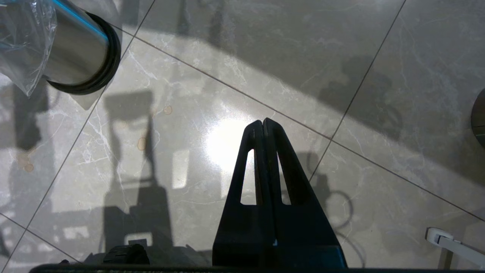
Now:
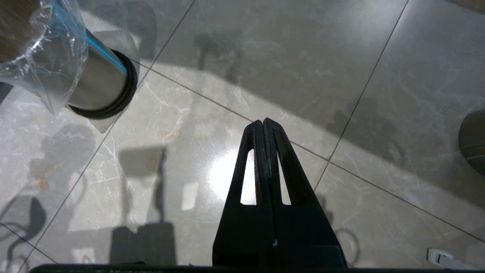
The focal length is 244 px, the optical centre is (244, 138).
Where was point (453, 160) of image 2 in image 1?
[462, 139]
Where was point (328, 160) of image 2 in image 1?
[330, 138]
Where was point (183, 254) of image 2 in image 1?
[179, 235]
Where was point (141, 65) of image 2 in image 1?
[124, 32]
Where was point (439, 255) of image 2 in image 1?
[439, 236]
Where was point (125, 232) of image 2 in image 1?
[118, 213]
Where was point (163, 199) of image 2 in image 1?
[156, 180]
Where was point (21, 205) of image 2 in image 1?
[6, 187]
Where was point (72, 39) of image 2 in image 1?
[34, 3]
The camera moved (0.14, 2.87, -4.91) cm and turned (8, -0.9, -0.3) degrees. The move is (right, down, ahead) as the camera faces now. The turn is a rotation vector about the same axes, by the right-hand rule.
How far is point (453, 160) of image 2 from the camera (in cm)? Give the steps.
Same point in image 1: (462, 139)
Lens distortion: small
With the camera's turn undone = (462, 139) rotated by (-8, 0.9, 0.3) degrees = (471, 175)
Disparity in x = 471 - 453 = 18 px
Pixels from centre = 471 - 244 = 227 px
Depth = (focal length × move right - pixels from centre × move ahead) / disparity = (244 × 0.14 - 227 × (-4.91)) / 18 = (34.16 - (-1114.57)) / 18 = 1148.73 / 18 = 63.8 cm
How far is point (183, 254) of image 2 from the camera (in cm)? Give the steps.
Same point in image 1: (179, 235)
Lens distortion: small
With the camera's turn undone = (179, 235) rotated by (-8, 0.9, 0.3) degrees = (178, 276)
Disparity in y = 276 - 254 = 22 px
Pixels from centre = 276 - 138 = 138 px
Depth = (focal length × move down - pixels from centre × move ahead) / disparity = (244 × 2.87 - 138 × (-4.91)) / 22 = (700.28 - (-677.58)) / 22 = 1377.86 / 22 = 62.6 cm
